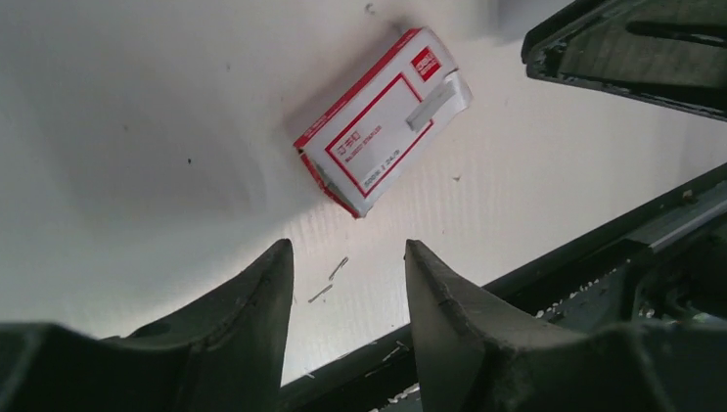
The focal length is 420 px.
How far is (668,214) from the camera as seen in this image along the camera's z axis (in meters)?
0.357

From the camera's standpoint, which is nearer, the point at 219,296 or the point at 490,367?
the point at 490,367

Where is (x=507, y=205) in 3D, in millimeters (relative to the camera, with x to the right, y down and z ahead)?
(79, -1, 234)

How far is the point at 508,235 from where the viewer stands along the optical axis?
0.241 metres

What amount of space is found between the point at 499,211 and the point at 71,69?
199 mm

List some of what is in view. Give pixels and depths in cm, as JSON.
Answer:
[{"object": "pack", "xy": [382, 124], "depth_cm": 15.9}]

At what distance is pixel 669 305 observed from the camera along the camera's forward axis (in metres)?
0.363

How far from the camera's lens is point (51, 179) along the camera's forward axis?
12.2 cm

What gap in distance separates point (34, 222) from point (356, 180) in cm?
10.3

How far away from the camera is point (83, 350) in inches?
1.54

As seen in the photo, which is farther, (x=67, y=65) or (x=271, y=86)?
(x=271, y=86)

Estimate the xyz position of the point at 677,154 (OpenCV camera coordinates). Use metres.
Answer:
(0.241, -0.040, 0.326)

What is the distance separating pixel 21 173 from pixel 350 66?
11.3 centimetres

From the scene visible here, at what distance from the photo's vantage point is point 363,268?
0.633 ft

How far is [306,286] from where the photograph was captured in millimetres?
179

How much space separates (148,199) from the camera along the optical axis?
0.450 feet

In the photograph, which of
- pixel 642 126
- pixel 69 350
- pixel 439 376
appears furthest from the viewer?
pixel 642 126

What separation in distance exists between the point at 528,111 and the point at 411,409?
17.3 centimetres
